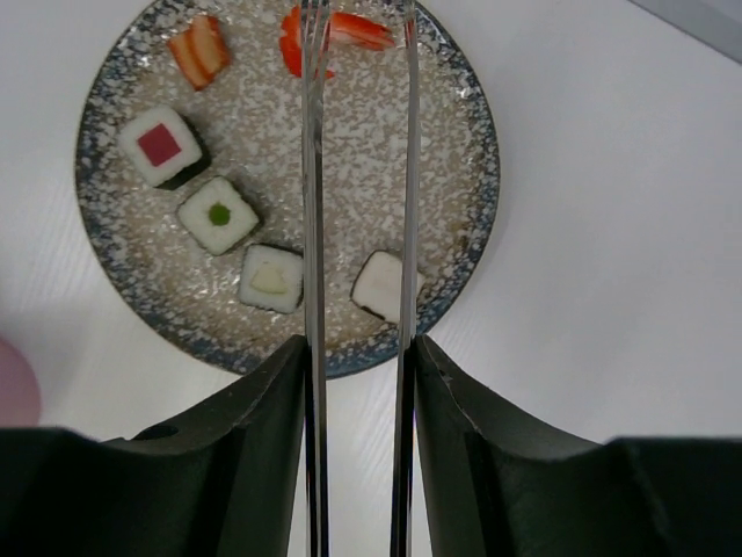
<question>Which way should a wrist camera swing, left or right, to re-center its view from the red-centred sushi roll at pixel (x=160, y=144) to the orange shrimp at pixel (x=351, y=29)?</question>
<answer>right</answer>
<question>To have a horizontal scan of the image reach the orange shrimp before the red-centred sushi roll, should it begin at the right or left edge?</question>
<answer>right</answer>
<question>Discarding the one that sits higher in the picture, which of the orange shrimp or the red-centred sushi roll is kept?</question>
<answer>the red-centred sushi roll</answer>
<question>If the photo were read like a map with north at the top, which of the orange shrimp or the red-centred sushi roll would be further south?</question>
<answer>the red-centred sushi roll</answer>
